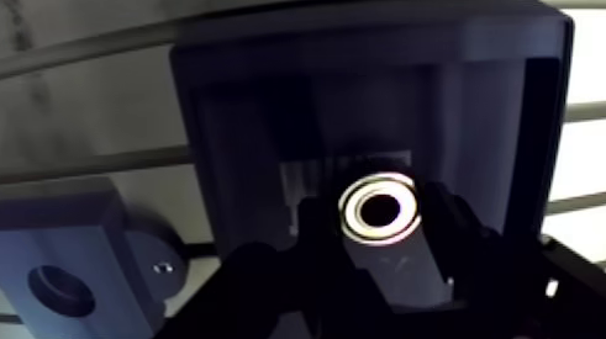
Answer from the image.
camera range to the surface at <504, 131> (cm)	17.3
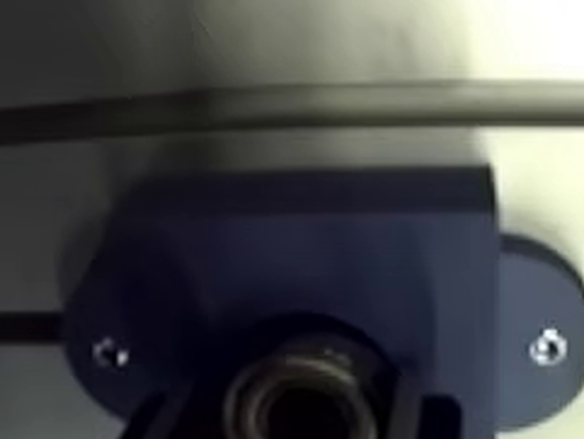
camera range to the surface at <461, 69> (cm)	17.7
